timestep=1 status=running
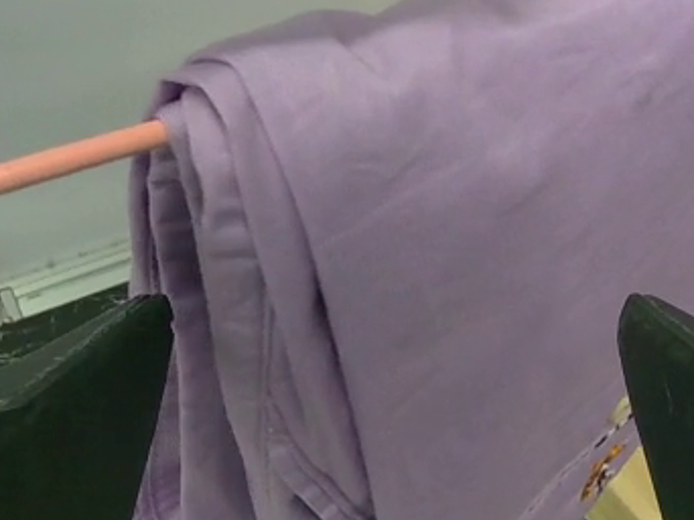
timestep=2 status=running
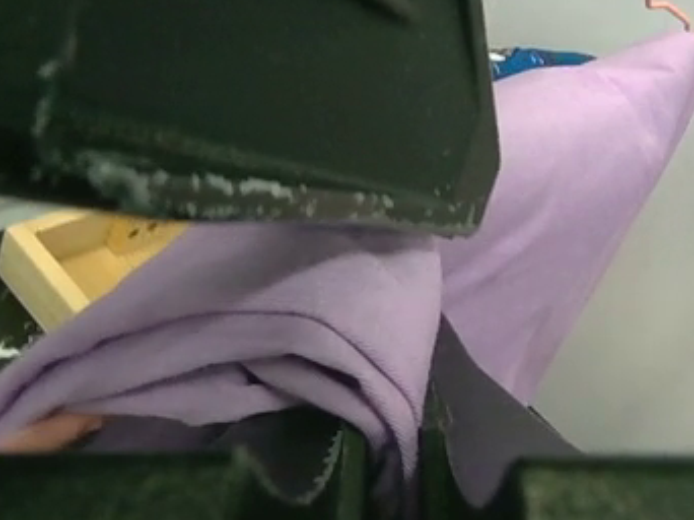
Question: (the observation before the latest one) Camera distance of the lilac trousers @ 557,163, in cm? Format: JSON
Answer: {"answer_cm": 15.5}

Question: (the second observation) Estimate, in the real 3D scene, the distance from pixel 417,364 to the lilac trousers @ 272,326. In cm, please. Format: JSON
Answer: {"answer_cm": 1.9}

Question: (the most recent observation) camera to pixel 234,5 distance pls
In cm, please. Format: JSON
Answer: {"answer_cm": 6.5}

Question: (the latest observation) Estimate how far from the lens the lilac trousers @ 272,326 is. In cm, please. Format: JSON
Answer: {"answer_cm": 10.0}

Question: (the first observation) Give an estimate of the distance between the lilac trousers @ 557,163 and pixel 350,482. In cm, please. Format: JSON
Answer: {"answer_cm": 7.5}

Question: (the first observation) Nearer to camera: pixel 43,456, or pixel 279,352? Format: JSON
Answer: {"answer": "pixel 43,456"}

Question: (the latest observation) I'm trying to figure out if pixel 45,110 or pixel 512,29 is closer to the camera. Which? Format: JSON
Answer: {"answer": "pixel 45,110"}

